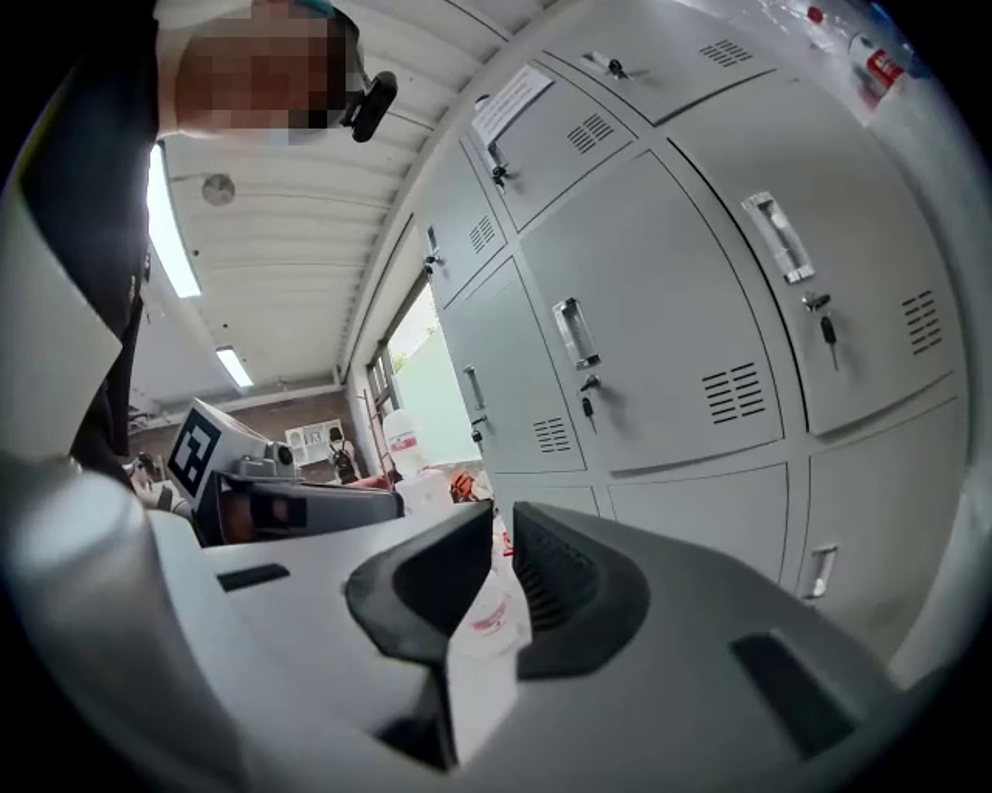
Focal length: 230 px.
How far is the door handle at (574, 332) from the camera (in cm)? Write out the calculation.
Physical span ≈ 11.1 cm
Endpoints: (563, 301), (588, 368)
Apparent span = sqrt((588 - 563)^2 + (368 - 301)^2) = 72 px
Distance from the camera = focal length * physical span / apparent span = 230 * 11.1 / 72 = 35.5 cm
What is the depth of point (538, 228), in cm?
36.3
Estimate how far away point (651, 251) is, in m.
0.25
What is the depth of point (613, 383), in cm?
31.9
